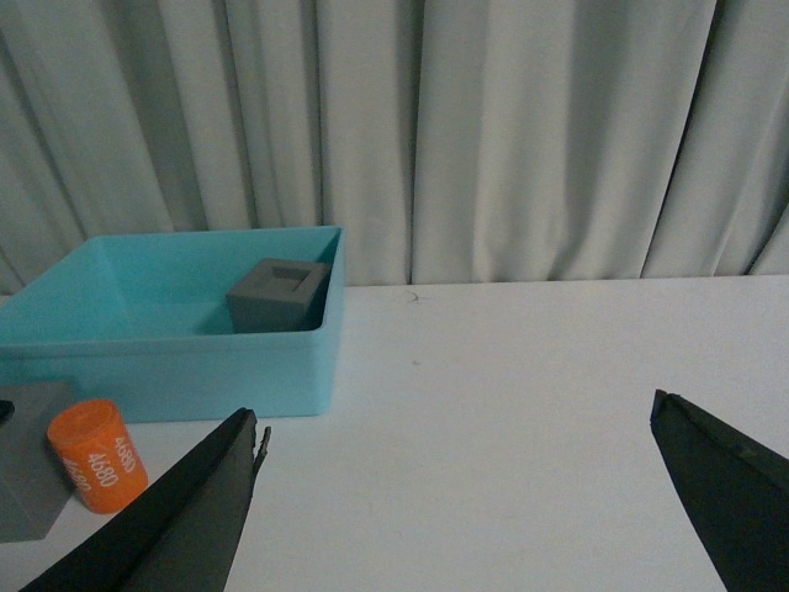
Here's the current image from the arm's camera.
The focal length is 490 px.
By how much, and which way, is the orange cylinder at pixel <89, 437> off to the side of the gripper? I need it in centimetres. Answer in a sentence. Taken left-right from the claw, the orange cylinder at pixel <89, 437> is located 22.8 centimetres left.
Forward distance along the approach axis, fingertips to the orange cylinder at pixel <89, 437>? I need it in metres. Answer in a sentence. The forward distance from the fingertips along the tool axis to the orange cylinder at pixel <89, 437> is 0.176 metres.
